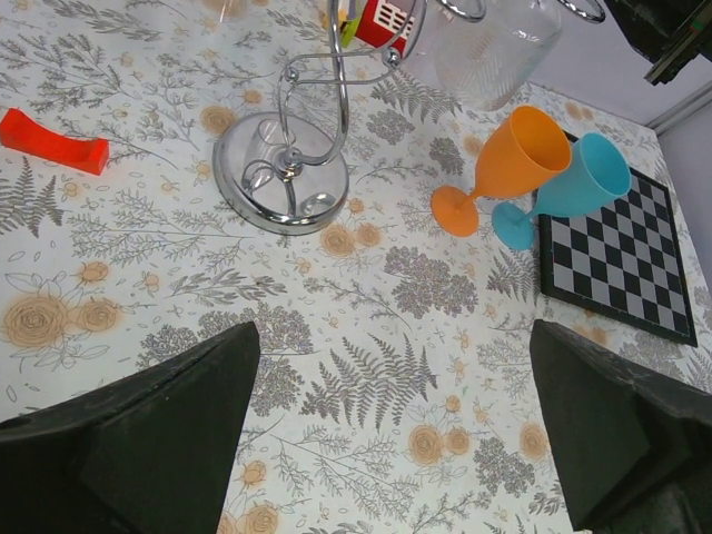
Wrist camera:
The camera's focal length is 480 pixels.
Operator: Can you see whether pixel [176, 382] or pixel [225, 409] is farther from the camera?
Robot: pixel [225, 409]
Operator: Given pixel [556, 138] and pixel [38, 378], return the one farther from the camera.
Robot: pixel [556, 138]
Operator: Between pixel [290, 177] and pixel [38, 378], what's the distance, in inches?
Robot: approx. 11.2 in
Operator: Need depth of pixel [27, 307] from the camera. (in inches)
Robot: approx. 15.9 in
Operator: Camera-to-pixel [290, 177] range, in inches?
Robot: approx. 20.5 in
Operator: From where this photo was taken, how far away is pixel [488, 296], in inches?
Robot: approx. 23.5 in
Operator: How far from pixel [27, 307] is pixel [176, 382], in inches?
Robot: approx. 14.9 in
